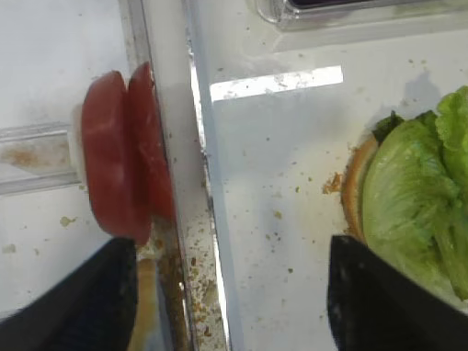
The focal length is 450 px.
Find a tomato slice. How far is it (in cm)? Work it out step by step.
Location: (142, 100)
Edges: (136, 69), (163, 216)
Span in pixels = √((163 − 136)² + (216 − 69)²) = 149 px
Actual span ≈ 7.1 cm
Distance from the camera = focal length × actual span / span in pixels = 450 × 7.1 / 149 = 21.4 cm
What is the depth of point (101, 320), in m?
0.093
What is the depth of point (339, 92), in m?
0.272
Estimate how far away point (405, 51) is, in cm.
27.6
